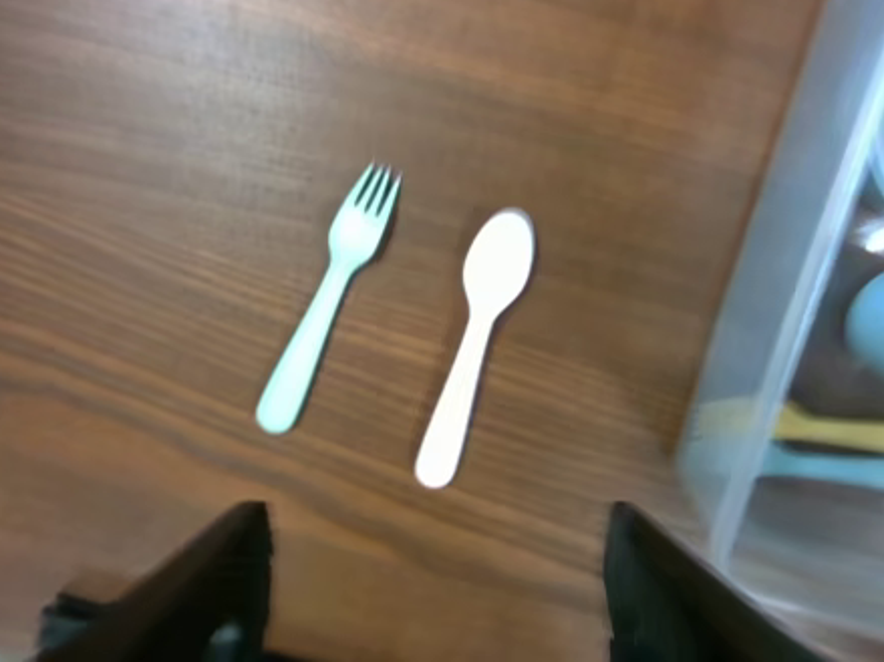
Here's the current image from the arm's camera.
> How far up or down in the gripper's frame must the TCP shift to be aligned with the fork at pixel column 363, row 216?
down 3.7 cm
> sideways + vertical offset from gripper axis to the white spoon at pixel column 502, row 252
right 3.1 cm; down 5.4 cm
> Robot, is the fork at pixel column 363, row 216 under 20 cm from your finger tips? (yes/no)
no
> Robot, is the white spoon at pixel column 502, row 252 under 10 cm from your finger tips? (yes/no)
no
